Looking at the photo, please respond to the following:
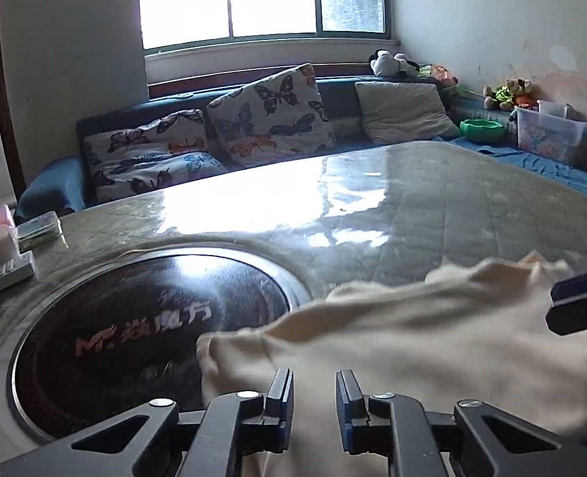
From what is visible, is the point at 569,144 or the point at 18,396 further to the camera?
the point at 569,144

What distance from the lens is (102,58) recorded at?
1681 mm

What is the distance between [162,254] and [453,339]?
28.1cm

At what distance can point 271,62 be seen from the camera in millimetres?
2622

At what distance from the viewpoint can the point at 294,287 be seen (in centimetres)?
29.8

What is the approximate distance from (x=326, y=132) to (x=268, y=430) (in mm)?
2055

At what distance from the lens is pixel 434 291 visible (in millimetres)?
221

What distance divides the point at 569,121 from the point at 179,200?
1.915 metres

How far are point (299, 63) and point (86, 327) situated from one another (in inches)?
109.93

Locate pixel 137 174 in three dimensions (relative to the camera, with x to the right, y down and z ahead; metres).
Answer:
(-0.657, -0.281, 1.566)

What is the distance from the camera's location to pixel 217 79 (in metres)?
2.238

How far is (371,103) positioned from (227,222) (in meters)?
1.982

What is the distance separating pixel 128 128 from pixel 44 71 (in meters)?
0.582

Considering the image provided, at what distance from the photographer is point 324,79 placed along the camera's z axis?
2.146 m

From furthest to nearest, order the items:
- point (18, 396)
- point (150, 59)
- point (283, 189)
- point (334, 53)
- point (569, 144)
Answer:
point (334, 53)
point (150, 59)
point (569, 144)
point (283, 189)
point (18, 396)

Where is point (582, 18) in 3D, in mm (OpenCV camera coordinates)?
(1488, -1233, 1415)

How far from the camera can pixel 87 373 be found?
8.82 inches

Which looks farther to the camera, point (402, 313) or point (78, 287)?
point (78, 287)

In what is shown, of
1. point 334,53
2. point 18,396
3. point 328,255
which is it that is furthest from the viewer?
point 334,53

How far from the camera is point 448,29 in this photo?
7.813 ft

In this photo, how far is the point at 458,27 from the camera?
228.7cm

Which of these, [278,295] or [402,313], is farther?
[278,295]

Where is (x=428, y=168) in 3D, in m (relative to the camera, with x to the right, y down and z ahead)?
(0.203, -0.110, 0.572)
